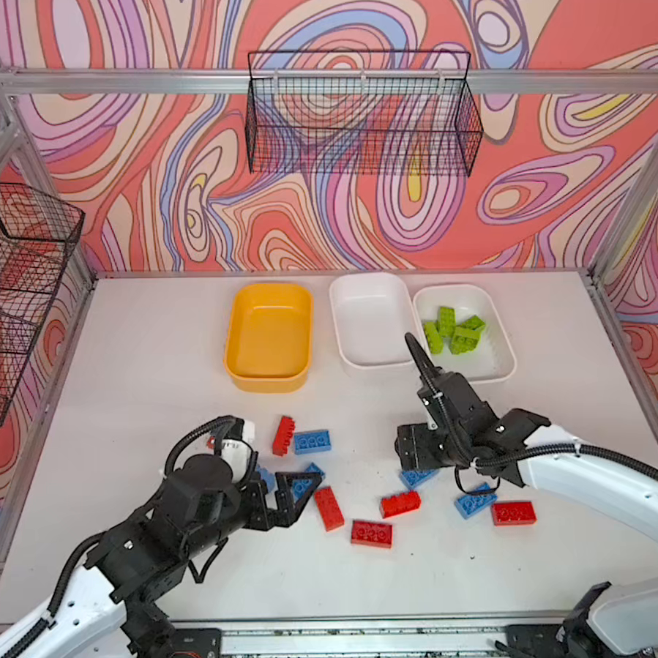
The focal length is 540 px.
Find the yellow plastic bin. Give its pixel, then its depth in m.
(269, 347), 1.095 m
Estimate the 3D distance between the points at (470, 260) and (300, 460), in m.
0.639
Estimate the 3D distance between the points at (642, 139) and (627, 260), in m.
0.266
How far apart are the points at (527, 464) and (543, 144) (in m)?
0.726
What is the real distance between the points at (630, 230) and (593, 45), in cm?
42.7
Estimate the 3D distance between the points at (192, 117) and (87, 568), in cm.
78.8
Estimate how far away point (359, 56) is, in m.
0.934
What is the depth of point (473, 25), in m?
0.898
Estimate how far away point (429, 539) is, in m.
0.853
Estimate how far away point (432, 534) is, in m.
0.855
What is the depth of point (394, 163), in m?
1.099
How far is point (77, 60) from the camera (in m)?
0.919
